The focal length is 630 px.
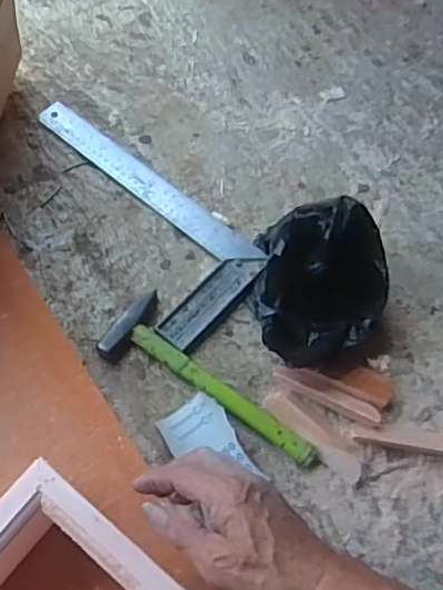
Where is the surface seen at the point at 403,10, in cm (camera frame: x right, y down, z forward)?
(24.9, -40.4, 95.8)

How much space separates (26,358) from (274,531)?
315 millimetres

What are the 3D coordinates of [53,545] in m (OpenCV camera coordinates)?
(-0.150, 0.222, 0.536)

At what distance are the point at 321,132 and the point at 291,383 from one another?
1.131 feet

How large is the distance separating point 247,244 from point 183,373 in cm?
17.6

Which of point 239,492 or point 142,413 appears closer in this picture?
point 239,492

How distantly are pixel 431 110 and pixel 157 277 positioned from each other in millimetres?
436

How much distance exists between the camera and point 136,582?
436 millimetres

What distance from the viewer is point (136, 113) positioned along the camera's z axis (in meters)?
0.812

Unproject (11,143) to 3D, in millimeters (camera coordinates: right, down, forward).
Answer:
(-264, -189, 756)

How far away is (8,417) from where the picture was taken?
1.907 feet

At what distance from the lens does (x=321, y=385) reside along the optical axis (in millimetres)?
666

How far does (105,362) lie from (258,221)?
0.815 ft

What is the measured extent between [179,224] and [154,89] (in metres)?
0.217

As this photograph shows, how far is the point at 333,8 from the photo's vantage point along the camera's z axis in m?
0.942

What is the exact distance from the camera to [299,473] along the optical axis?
63.4 centimetres

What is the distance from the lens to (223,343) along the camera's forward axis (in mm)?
686

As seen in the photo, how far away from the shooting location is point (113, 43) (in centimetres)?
85.9

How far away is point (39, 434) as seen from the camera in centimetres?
57.7

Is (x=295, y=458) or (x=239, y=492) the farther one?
(x=295, y=458)
